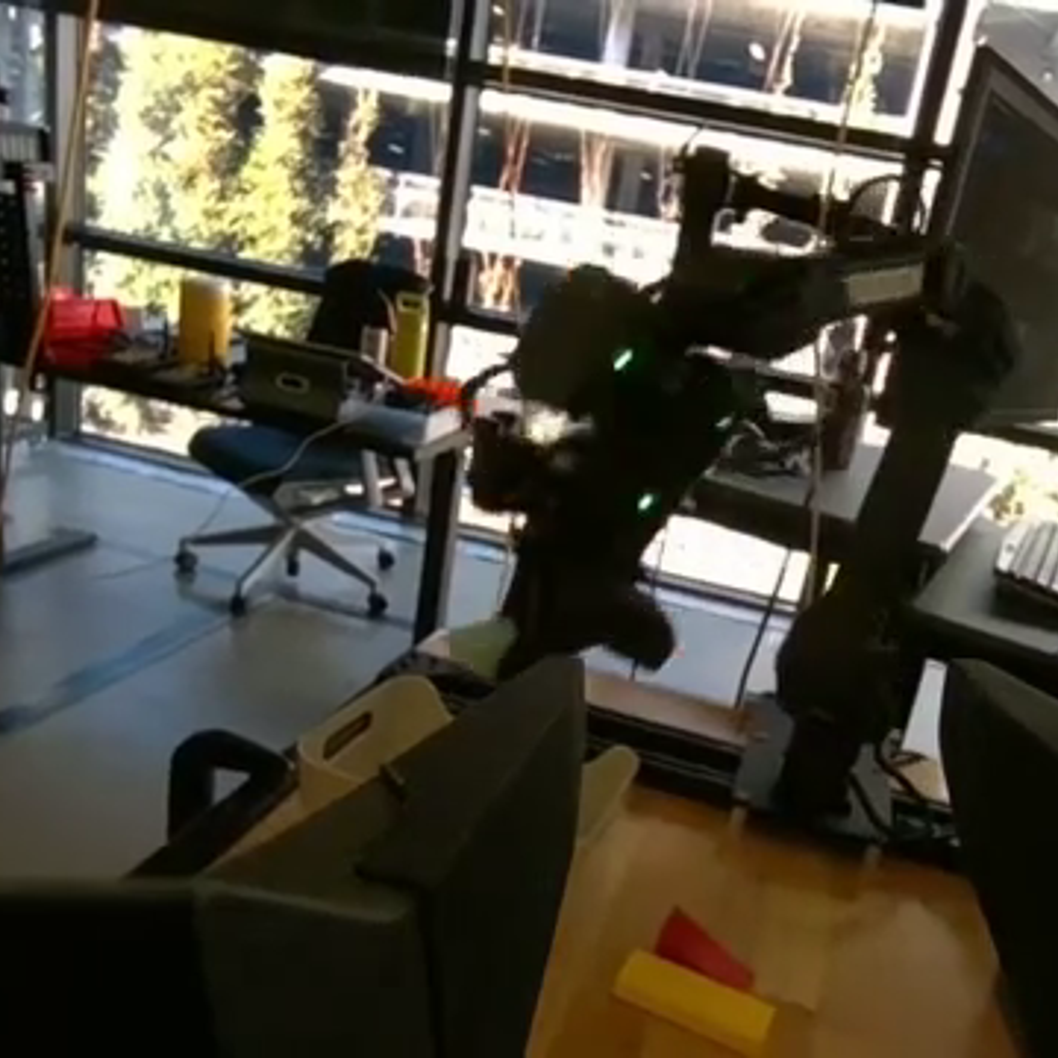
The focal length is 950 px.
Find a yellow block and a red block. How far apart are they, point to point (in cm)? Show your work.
Yellow block: pixel (709, 1009), depth ≈ 54.6 cm
Red block: pixel (692, 950), depth ≈ 58.7 cm
Offset in the image plane ≈ 1.9 cm
Depth offset = 58.7 - 54.6 = 4.1 cm
Total distance = sqrt(offset in the image plane^2 + depth offset^2) = sqrt(1.9^2 + 4.1^2) = 4.5 cm
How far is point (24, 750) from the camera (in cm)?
209.4
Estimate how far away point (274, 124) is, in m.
3.421
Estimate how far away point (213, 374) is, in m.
2.232
